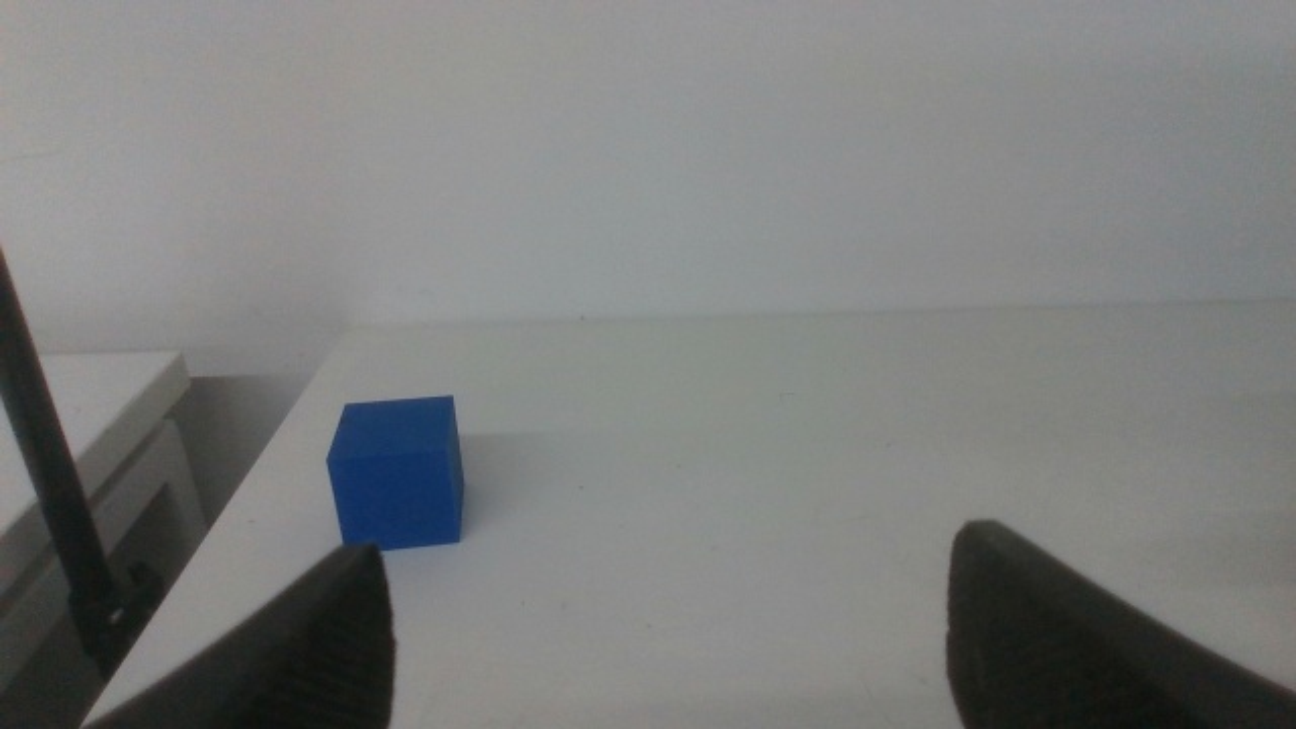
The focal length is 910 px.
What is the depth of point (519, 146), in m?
0.603
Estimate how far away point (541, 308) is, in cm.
65.6
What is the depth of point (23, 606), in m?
0.447
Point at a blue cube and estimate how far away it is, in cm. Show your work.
Location: (393, 454)
Endpoints: (390, 402), (401, 548)
Size in pixels = √((401 − 390)² + (548 − 402)²) = 146 px
Real size ≈ 6.8 cm
Depth = focal length × real size ÷ size in pixels = 910 × 6.8 ÷ 146 = 42.4 cm
